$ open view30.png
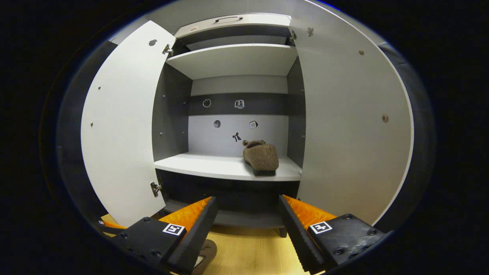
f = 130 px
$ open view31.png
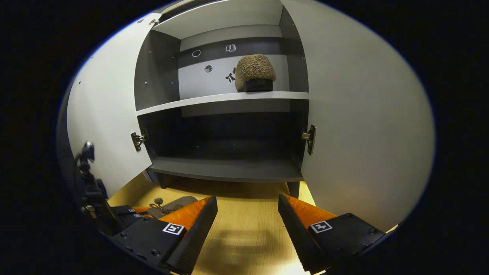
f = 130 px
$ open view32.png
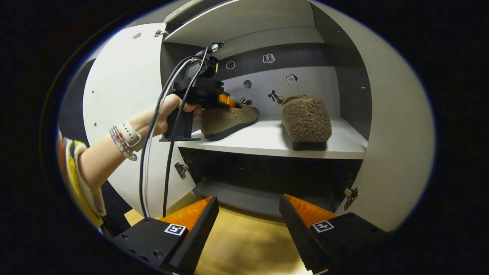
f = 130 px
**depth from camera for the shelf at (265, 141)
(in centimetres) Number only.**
24.6

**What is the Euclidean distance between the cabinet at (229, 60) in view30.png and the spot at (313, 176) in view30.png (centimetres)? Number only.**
53.3

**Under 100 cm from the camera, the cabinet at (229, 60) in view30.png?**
Yes

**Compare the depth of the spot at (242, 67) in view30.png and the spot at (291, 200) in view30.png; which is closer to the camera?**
spot at (291, 200) in view30.png

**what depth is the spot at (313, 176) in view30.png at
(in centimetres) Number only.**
22.7

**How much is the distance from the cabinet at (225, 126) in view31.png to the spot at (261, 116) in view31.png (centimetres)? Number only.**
15.3

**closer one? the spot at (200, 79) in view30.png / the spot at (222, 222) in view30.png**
spot at (222, 222) in view30.png

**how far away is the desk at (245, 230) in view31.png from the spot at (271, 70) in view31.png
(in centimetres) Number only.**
38.4

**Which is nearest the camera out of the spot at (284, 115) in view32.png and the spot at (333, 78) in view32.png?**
spot at (284, 115) in view32.png

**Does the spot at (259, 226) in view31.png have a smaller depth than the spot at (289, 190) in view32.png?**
Yes

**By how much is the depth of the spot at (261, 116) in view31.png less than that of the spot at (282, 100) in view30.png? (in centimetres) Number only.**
7.6

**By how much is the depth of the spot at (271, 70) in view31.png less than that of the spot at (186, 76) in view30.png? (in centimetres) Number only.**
34.8

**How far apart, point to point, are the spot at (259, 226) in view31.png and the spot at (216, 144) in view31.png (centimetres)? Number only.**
34.0

